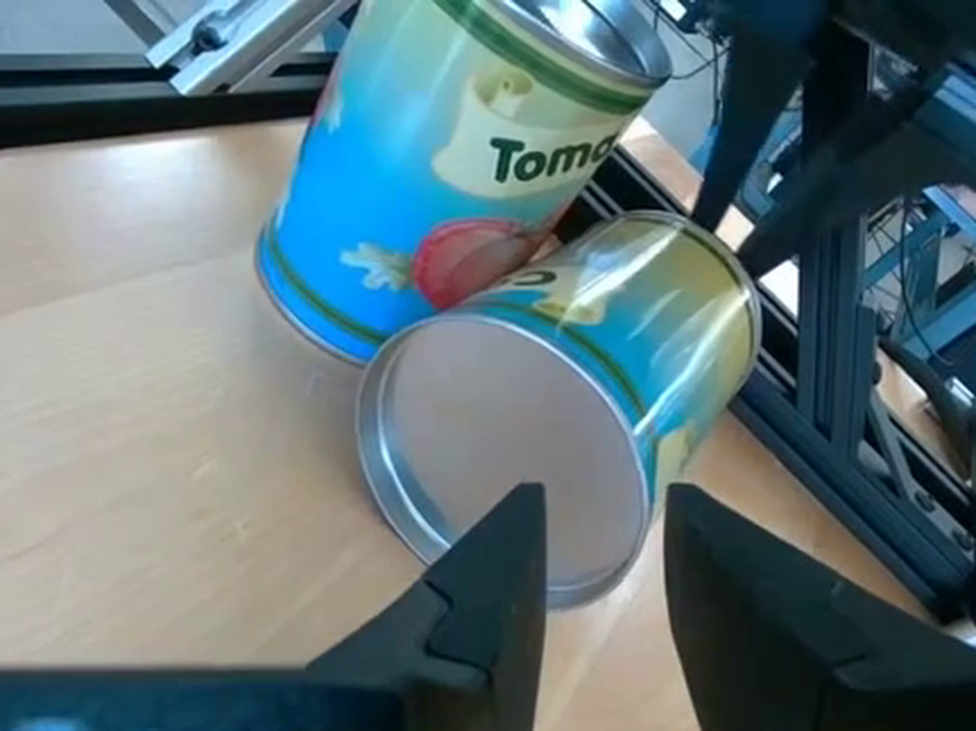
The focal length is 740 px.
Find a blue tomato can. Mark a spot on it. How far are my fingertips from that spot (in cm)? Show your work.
Where the fingertips would meet: at (611, 527), depth ≈ 10.9 cm
Blue tomato can: at (483, 98), depth ≈ 14.3 cm
Forward = object depth − fingertip depth = 14.3 − 10.9 = 3.4 cm
Right of the fingertips ≈ -2.2 cm
Down from the fingertips ≈ -7.8 cm
Straight-line distance = √(forward² + right² + down²) = √(3.4² + (-2.2)² + (-7.8)²) = 8.8 cm
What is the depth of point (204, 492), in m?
0.150
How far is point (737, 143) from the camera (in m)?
0.192
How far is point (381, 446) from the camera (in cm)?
16.8
